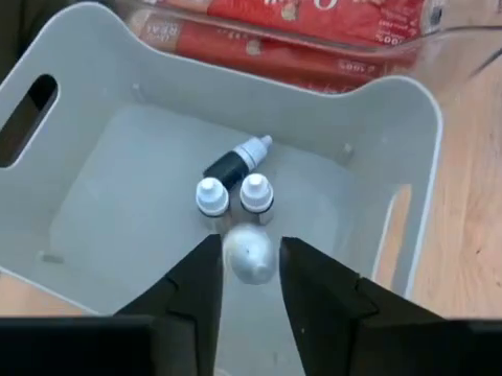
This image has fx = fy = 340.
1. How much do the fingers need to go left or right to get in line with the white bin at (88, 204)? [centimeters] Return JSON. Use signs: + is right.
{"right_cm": -9.5}
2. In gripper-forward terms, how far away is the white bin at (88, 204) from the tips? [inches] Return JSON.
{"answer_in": 4.2}
